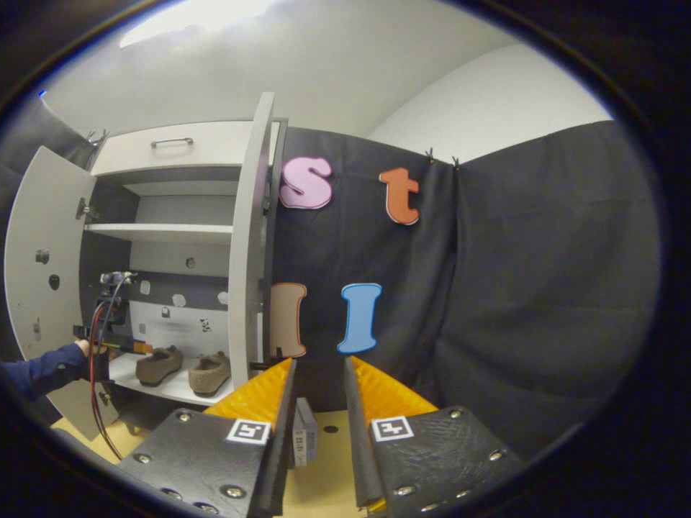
Q1. Tell me the distance from the camera to the point at (147, 267). Reply in plain English.
A1. Its depth is about 55 centimetres.

Q2. please estimate depth for the handle at pixel (170, 142)
Reply in plain English.
A2. Around 35 centimetres.

Q3. Verify: the point at (376, 247) has smaller depth from the camera than the cabinet at pixel (174, 231).
A3. Nope

Q4. Distance between the point at (309, 241) and the handle at pixel (170, 142) please
Reply in plain English.
A4. Around 52 centimetres, point to point.

